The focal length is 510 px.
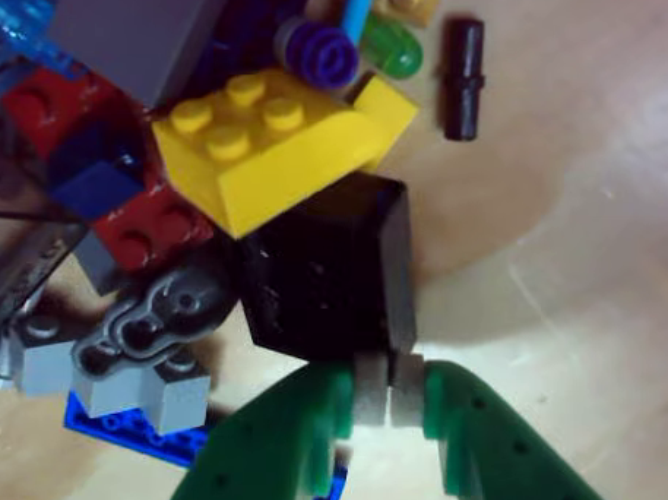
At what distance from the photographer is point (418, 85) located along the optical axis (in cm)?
10.6

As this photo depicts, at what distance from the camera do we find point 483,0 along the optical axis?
0.324 feet

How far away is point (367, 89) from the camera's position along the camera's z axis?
96 millimetres

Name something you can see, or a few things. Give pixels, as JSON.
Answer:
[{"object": "glossy black block", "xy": [329, 271]}, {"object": "yellow sloped brick", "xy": [279, 151]}]

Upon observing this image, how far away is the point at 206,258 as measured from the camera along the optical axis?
0.104 metres
